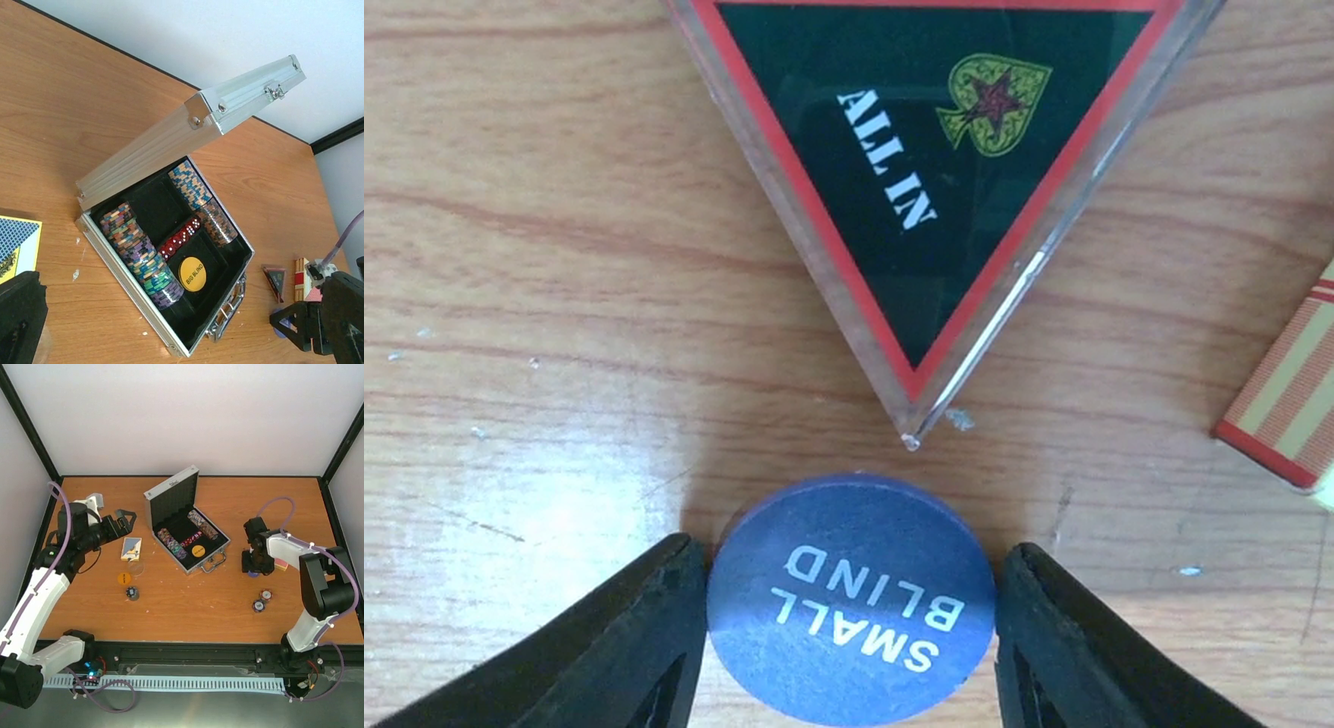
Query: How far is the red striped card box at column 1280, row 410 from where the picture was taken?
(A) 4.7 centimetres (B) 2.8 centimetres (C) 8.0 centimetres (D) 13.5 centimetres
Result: C
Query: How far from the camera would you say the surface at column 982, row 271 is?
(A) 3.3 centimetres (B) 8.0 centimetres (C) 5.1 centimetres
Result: B
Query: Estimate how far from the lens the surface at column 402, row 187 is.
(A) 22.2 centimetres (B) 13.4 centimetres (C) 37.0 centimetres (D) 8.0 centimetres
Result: D
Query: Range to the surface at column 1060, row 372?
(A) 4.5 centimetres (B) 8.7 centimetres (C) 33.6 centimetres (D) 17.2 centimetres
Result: B
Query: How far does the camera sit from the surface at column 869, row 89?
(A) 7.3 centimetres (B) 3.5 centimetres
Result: A
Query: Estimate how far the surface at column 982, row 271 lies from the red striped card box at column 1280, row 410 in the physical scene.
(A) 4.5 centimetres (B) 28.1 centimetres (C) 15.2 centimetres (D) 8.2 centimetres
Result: A
